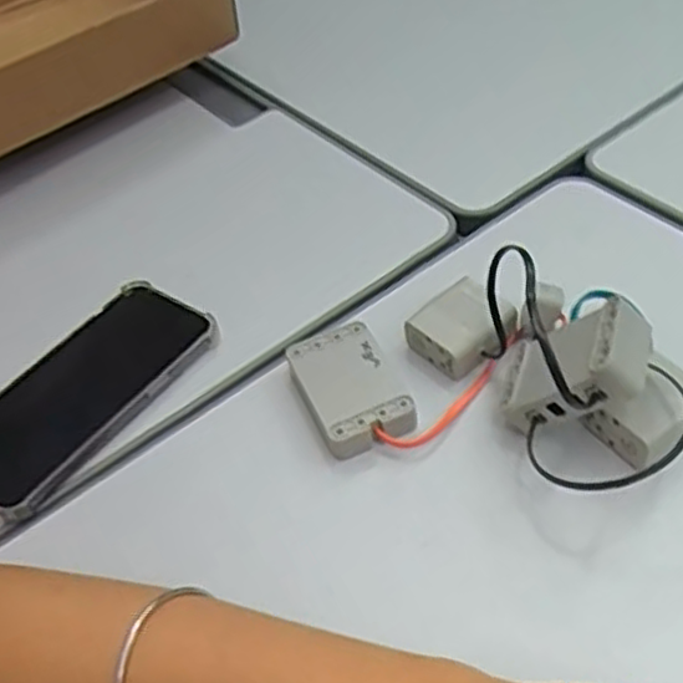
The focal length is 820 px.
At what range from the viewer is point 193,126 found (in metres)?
0.690

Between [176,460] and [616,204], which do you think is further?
[616,204]

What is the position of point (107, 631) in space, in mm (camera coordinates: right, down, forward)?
(-92, 114, 327)

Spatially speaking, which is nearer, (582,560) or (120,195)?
(582,560)

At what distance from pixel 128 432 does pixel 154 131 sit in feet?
1.041

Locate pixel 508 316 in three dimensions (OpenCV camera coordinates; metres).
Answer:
(0.096, -0.014, 0.473)

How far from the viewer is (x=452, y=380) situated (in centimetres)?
47.5

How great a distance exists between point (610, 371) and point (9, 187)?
50.4cm

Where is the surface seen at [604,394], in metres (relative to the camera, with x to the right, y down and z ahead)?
(0.126, 0.026, 0.392)

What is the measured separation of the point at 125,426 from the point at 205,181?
0.781 ft

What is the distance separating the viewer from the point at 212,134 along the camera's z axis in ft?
2.202

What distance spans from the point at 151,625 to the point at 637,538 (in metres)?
0.228

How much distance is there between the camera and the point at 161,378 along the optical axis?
19.06 inches

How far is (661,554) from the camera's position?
387 mm

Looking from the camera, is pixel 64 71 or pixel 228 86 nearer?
pixel 64 71

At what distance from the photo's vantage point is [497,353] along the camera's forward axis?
0.474 metres

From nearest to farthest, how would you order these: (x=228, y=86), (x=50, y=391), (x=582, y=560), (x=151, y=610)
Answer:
(x=151, y=610), (x=582, y=560), (x=50, y=391), (x=228, y=86)

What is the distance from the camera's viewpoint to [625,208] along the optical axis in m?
0.540

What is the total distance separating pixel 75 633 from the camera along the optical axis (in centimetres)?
32.6

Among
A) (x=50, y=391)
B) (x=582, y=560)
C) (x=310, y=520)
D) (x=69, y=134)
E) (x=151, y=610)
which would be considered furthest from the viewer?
(x=69, y=134)

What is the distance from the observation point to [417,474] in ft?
1.437

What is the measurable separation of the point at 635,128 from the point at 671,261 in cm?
14.5

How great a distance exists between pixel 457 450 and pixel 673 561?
0.119m
